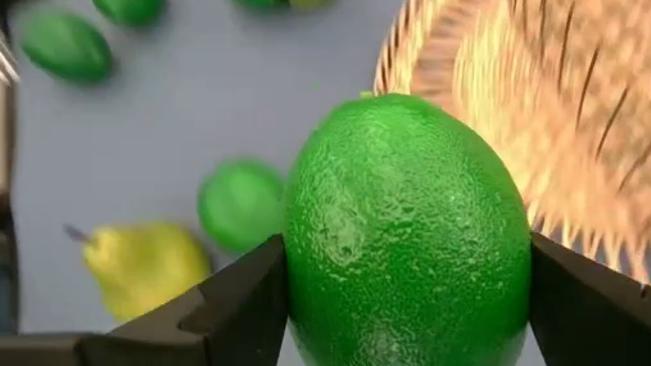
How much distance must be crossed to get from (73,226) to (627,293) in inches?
17.17

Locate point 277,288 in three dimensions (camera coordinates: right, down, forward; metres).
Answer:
(-0.010, 0.022, 0.090)

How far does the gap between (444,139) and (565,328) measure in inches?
1.79

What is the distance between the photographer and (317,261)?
0.09 meters

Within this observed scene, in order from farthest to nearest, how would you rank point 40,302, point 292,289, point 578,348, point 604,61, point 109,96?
point 109,96, point 40,302, point 604,61, point 292,289, point 578,348

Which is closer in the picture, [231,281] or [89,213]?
[231,281]

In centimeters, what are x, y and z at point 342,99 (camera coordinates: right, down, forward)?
(1.6, -7.5, 37.3)

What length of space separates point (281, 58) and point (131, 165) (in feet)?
0.57

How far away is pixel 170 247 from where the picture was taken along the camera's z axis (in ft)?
1.01

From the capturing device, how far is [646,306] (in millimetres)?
62

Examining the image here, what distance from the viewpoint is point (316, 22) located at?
409mm

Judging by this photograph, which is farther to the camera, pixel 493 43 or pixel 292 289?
pixel 493 43

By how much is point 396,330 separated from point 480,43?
33.6 centimetres

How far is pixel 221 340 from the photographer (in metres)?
0.07

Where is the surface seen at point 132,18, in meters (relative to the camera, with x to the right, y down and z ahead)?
(-0.194, -0.167, 0.435)

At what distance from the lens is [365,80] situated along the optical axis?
373 mm

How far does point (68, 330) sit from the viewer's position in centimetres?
36.3

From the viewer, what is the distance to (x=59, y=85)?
0.47 m

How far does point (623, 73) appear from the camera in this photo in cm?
30.9

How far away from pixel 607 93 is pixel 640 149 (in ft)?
0.17

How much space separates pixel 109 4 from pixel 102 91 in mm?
88

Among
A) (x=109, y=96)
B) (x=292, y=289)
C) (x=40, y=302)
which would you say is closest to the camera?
(x=292, y=289)

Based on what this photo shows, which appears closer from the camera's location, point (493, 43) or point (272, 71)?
point (493, 43)
